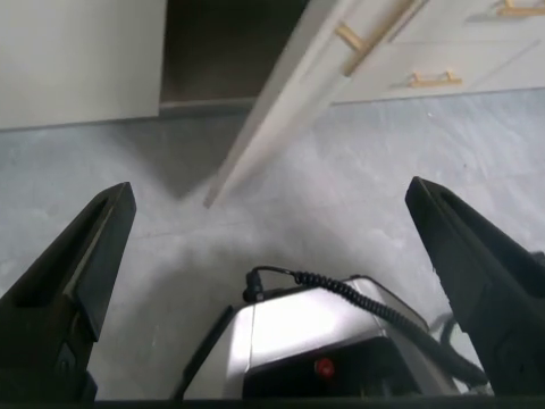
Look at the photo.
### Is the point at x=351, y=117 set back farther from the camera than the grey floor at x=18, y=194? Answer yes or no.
yes

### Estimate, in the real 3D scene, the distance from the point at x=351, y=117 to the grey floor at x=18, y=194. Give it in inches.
32.0 inches

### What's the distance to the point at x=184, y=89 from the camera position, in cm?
72.2 centimeters

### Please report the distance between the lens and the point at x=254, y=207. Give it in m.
0.857 meters

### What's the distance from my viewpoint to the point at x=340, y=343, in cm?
58.8 centimeters

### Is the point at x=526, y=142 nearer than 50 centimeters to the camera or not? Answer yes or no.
no

